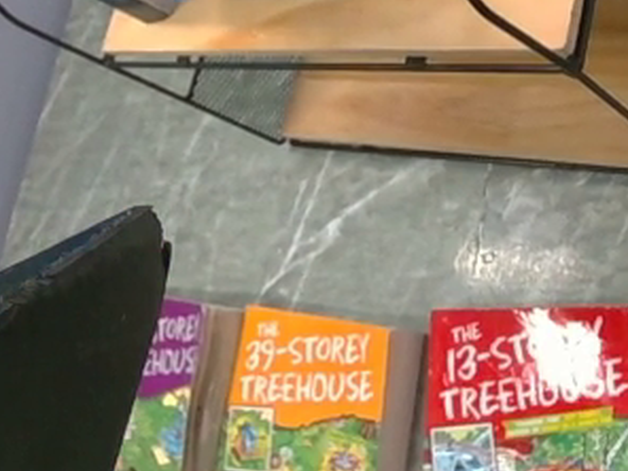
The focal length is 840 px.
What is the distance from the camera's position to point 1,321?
0.336 feet

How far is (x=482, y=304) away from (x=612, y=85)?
5.67 inches

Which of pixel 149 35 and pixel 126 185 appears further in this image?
pixel 126 185

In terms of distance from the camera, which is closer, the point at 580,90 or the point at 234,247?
the point at 580,90

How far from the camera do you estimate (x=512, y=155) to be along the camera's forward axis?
0.468 m

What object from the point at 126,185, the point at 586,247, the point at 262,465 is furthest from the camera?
the point at 126,185

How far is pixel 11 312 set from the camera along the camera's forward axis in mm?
105

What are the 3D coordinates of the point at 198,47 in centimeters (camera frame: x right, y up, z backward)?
(-5.7, 9.4, -42.0)

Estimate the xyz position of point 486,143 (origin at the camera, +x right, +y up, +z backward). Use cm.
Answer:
(10.1, 5.4, -47.8)

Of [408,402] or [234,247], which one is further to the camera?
[234,247]

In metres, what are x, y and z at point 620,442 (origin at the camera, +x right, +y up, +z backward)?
(0.145, -0.098, -0.392)

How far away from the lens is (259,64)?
0.399m

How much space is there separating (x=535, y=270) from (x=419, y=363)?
0.285ft

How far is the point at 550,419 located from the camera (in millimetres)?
419

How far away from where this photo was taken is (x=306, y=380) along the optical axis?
0.522 meters

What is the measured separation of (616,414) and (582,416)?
0.060ft

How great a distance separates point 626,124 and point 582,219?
59 millimetres

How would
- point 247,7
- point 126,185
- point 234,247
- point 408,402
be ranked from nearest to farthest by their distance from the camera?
point 247,7
point 408,402
point 234,247
point 126,185

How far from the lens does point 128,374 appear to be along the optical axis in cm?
14.1

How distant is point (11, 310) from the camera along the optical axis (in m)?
0.105

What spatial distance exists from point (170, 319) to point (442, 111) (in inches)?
9.42

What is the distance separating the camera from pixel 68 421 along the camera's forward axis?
12.1cm

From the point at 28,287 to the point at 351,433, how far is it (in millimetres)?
398
